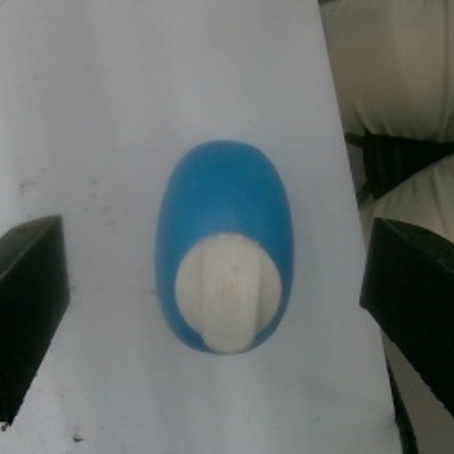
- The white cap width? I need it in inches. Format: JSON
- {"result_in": 1.3}
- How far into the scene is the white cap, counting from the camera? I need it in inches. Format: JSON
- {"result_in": 4.9}
